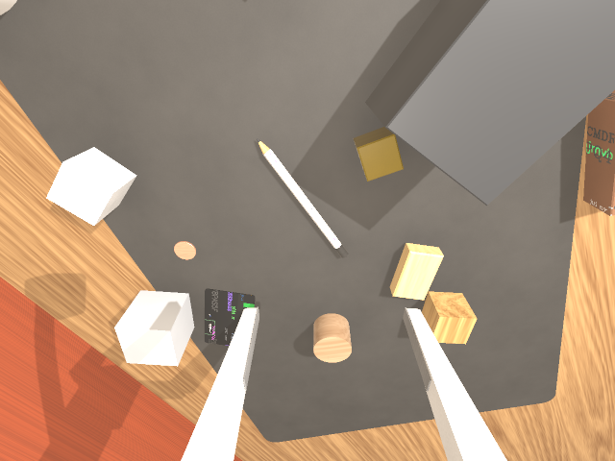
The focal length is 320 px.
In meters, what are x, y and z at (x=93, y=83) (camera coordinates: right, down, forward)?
(-0.160, -0.110, 0.238)

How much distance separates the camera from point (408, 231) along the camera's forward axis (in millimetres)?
298

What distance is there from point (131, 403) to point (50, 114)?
1.807ft

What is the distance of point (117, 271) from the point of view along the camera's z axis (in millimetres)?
332

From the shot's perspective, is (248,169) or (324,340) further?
(324,340)

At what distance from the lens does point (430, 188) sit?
0.904ft

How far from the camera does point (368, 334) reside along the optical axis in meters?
0.370

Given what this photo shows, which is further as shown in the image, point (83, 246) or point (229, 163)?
point (83, 246)

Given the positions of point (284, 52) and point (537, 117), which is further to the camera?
point (284, 52)

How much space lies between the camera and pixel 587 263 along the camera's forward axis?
31.4 centimetres

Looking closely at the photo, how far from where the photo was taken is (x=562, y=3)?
14.0 centimetres

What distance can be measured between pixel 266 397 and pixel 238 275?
0.213 m

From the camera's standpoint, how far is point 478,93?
0.525 feet

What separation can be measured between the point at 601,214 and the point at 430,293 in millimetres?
164

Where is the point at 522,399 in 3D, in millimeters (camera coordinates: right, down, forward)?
(287, 226, 426)

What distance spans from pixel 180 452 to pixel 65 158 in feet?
2.063

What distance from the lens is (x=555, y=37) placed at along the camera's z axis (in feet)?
0.483

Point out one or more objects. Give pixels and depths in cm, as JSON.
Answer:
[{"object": "cube", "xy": [90, 185], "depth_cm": 24.0}, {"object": "pencil", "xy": [302, 199], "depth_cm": 27.5}, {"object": "coin", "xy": [184, 250], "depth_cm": 31.2}, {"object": "block", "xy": [379, 153], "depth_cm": 23.2}, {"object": "cylinder", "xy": [332, 338], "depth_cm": 32.6}, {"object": "box", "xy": [498, 84], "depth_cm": 15.8}]
